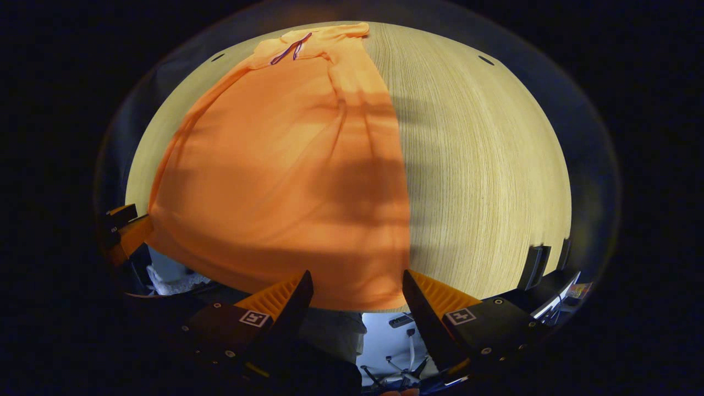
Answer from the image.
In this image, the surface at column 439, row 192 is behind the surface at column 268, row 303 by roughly 68 millimeters.
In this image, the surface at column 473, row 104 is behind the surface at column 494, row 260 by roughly 25 millimeters.
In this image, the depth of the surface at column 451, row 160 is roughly 159 millimeters.
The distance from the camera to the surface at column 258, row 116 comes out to 160 millimeters.
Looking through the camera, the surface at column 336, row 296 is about 146 millimeters away.
